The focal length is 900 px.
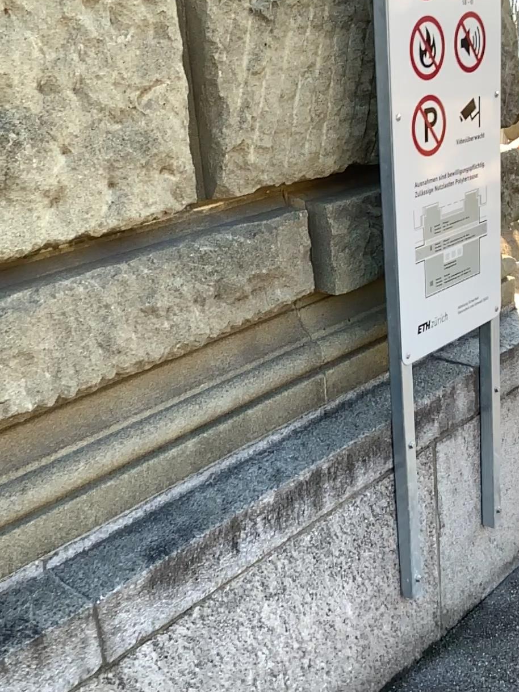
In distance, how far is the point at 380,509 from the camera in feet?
6.93

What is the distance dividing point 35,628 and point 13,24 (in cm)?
95

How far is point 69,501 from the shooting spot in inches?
65.0

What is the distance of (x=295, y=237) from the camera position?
1.93 m

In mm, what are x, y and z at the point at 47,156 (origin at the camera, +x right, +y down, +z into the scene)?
(-342, -307, 1454)

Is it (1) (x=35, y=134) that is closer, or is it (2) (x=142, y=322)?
(1) (x=35, y=134)

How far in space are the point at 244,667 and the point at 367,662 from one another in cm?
46

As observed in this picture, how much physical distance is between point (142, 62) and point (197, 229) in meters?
0.36

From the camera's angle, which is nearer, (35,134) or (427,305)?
(35,134)

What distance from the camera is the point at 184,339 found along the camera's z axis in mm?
1752

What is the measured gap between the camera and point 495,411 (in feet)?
7.76

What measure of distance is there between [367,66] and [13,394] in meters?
1.09

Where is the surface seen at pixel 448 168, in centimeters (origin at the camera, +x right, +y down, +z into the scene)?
(43, -40, 201)

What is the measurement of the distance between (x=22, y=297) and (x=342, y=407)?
89cm

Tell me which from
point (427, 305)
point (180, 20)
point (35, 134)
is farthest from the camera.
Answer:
point (427, 305)

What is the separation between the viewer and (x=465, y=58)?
197cm

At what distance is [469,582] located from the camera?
2488 millimetres

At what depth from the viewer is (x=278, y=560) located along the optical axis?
6.17 feet

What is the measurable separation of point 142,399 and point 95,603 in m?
0.39

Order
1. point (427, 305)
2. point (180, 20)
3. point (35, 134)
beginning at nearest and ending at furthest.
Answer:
point (35, 134) → point (180, 20) → point (427, 305)

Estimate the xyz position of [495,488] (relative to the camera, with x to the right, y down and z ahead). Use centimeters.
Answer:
(64, 38, 245)

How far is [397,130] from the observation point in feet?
6.13
